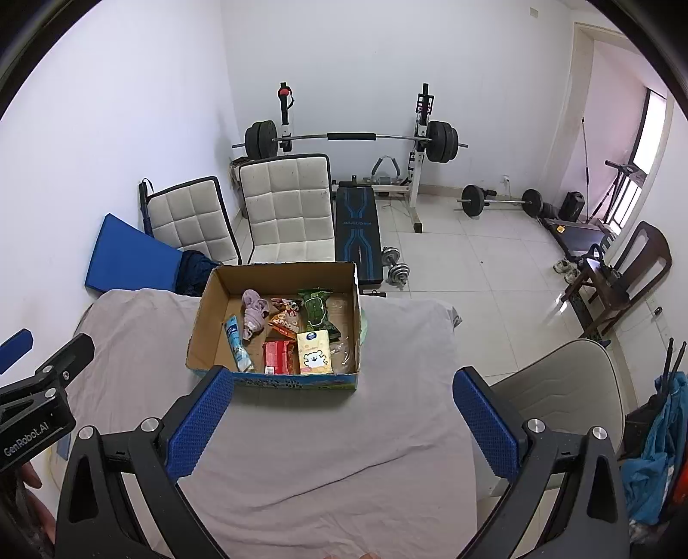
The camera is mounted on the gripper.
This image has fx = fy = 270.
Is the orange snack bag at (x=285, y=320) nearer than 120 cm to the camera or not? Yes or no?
Yes.

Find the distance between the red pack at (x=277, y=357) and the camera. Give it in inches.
20.3 in.

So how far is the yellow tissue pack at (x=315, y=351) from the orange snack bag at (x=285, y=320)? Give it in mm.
Close to 106 mm.

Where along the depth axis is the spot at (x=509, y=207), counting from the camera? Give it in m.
Its depth is about 2.190 m.

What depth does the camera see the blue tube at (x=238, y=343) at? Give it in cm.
53.7 cm.

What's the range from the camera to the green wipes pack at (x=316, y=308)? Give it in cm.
Roughly 55.8 cm from the viewpoint.

